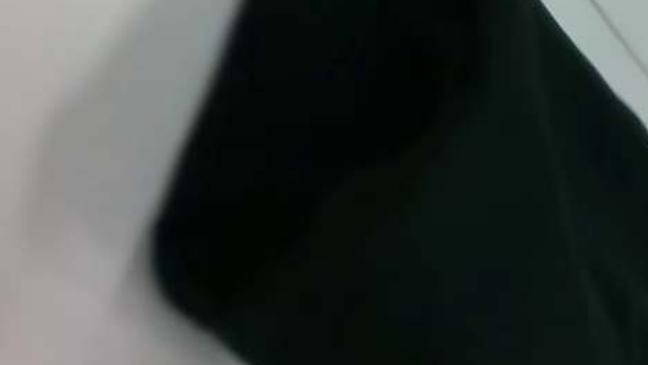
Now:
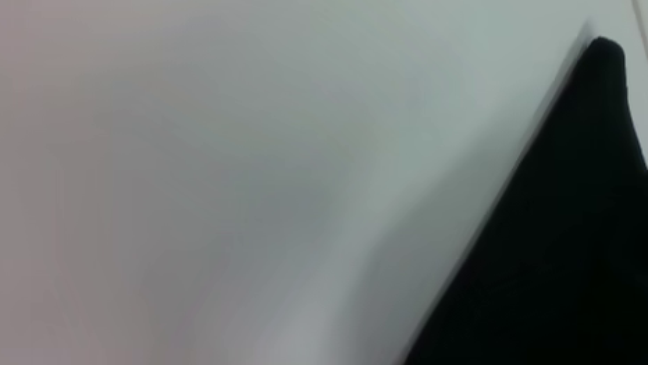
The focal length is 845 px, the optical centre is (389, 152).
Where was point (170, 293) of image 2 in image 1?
out of view
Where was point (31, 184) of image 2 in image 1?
out of view
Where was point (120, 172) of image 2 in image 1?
out of view
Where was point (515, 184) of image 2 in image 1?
out of view
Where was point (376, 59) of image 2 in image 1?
out of view
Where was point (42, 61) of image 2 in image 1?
out of view
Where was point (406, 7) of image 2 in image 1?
out of view
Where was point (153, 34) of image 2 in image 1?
out of view
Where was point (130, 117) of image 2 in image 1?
out of view
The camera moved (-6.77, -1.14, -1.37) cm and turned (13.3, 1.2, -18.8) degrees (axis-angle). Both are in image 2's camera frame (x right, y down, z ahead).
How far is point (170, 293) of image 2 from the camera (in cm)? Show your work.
In image 1: out of view, so can't triangulate
Depth by eye ≈ 14.6 cm
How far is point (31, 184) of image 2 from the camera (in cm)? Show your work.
In image 1: out of view, so can't triangulate
Depth by eye ≈ 12.6 cm
